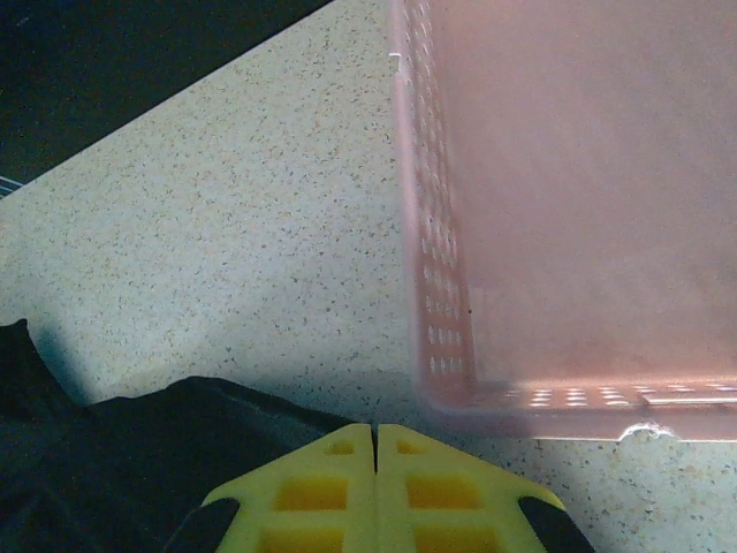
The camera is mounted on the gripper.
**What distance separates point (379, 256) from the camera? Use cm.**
Approx. 31.0 cm

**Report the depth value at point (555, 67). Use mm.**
Approx. 278 mm

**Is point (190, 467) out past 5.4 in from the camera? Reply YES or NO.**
YES

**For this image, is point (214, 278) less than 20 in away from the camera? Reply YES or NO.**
YES

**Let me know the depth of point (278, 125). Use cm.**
Approx. 36.7 cm

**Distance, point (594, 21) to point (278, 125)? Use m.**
Approx. 0.234 m

